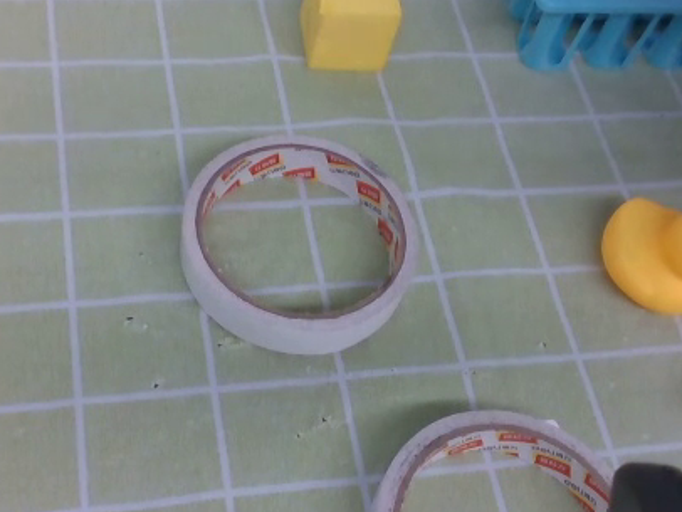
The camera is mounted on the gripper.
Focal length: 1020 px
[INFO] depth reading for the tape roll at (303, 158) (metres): 0.447
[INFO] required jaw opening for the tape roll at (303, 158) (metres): 0.097
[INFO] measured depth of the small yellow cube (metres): 0.468
